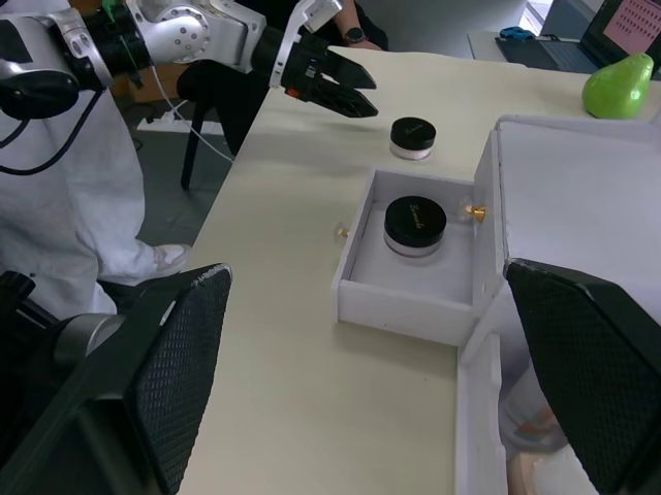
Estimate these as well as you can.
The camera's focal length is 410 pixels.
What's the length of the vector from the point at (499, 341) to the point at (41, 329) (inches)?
19.4 inches
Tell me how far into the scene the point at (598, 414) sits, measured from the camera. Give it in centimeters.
6.9 centimeters
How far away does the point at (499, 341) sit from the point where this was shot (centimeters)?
22.7 centimeters
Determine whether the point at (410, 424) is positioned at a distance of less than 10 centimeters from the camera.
Nope
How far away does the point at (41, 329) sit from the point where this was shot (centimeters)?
46.3 centimeters
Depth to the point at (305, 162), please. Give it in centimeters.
45.1 centimeters
